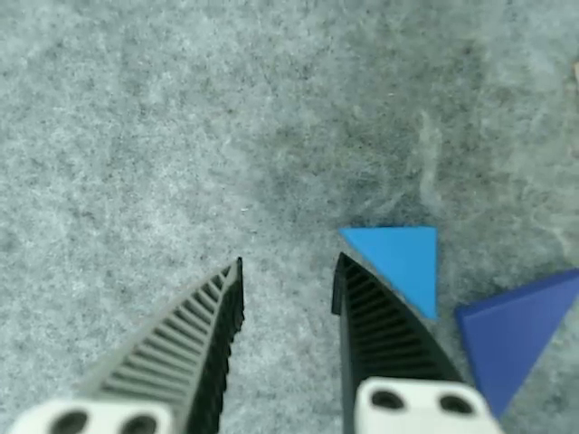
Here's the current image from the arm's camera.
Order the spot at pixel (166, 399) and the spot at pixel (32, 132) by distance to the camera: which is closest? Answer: the spot at pixel (166, 399)
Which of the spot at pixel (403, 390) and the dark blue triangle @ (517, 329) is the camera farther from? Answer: the dark blue triangle @ (517, 329)
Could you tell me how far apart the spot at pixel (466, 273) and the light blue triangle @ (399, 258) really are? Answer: approximately 1.2 in
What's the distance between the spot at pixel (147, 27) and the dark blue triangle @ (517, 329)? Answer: approximately 6.3 in
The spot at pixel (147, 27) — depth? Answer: approximately 5.3 in
